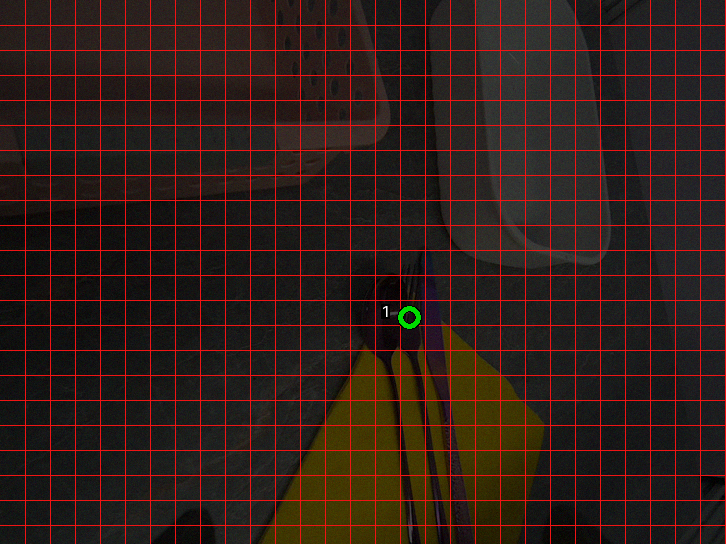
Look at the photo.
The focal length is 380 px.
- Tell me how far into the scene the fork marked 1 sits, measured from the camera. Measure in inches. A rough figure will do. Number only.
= 11
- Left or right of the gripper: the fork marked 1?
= right
